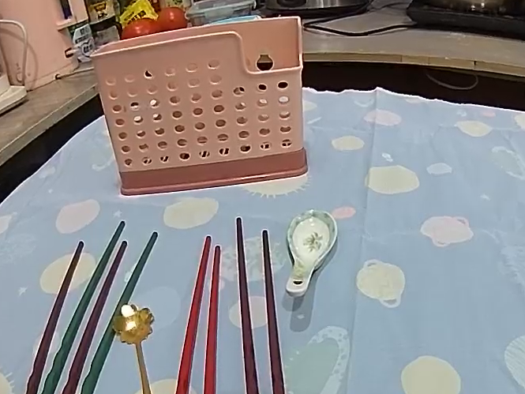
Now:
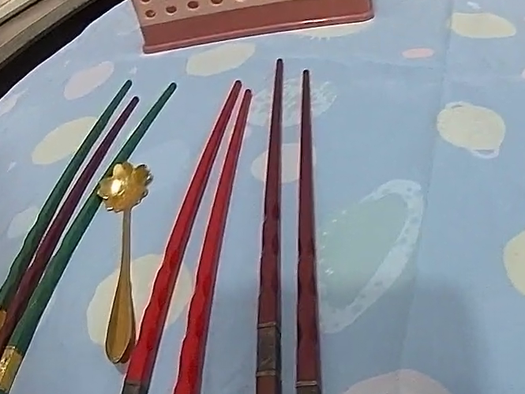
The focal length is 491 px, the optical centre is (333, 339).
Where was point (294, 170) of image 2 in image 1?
[261, 319]
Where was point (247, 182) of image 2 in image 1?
[226, 326]
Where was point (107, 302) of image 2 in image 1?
out of view
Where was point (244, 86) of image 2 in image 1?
[214, 242]
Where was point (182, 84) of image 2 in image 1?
[163, 234]
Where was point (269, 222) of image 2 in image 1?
[248, 358]
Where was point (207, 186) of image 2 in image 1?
[198, 328]
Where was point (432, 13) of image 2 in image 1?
[354, 167]
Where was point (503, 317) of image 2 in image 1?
out of view
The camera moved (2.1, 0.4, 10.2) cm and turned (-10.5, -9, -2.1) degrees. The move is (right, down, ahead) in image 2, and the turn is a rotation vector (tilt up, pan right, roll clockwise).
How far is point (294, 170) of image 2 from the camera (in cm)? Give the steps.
In image 1: (261, 319)
Lens distortion: too large to triangulate
Depth by eye ≈ 21.0 cm
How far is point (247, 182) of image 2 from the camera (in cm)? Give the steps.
In image 1: (226, 326)
Lens distortion: too large to triangulate
Depth by eye ≈ 21.1 cm
